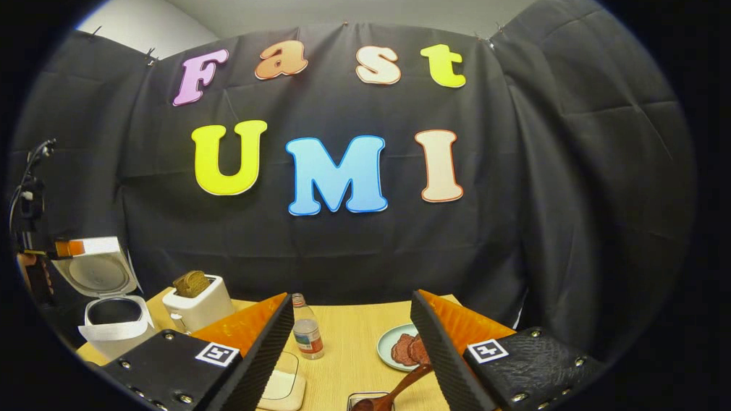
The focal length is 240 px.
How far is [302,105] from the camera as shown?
2.590ft

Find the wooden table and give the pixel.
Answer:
(349, 338)

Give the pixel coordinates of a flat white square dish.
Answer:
(284, 385)

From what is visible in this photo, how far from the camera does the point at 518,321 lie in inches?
30.19

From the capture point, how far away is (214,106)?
73.5cm

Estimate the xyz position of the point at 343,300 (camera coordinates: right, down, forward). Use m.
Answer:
(-0.078, 0.408, 0.810)

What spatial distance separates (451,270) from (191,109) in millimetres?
1308

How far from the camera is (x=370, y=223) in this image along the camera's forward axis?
0.815m

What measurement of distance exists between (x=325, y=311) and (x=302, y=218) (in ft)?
1.233

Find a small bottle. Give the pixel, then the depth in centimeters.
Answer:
(305, 331), 43.0 centimeters

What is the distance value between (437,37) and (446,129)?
643 mm

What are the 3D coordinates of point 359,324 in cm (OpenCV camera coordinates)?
(-1.2, 40.3, 61.1)

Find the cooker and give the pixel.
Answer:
[114, 320]

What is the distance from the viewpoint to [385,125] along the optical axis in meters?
0.821

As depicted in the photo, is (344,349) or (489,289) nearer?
(344,349)

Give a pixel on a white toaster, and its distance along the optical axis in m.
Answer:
[197,302], 0.426 m

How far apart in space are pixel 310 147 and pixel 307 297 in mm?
633

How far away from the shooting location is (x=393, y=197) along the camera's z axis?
82.1cm

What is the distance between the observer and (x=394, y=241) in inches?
32.21

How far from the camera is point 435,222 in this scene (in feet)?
2.704

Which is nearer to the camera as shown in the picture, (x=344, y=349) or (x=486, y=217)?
(x=344, y=349)
